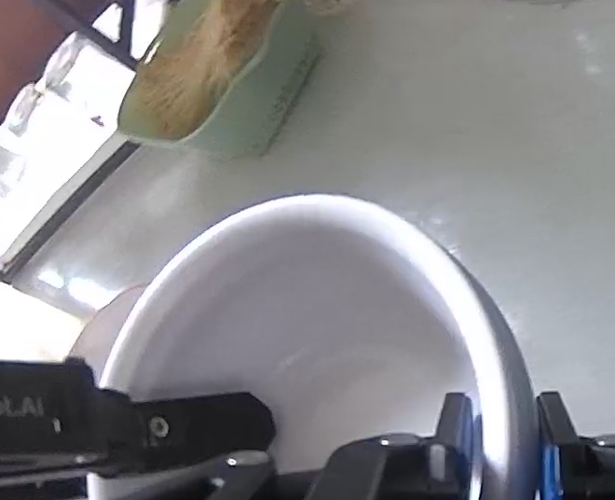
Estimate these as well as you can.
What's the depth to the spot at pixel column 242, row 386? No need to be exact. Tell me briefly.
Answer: Roughly 18 cm from the viewpoint.
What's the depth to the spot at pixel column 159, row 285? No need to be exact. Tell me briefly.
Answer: Roughly 17 cm from the viewpoint.
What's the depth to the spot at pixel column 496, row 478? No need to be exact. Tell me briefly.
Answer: Roughly 10 cm from the viewpoint.
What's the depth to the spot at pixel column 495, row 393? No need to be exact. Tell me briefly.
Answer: Roughly 11 cm from the viewpoint.
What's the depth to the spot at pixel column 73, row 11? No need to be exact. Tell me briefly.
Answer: Roughly 47 cm from the viewpoint.
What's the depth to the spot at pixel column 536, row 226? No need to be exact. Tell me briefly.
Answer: Roughly 30 cm from the viewpoint.
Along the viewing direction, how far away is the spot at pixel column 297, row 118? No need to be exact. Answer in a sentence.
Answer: Its depth is about 44 cm.
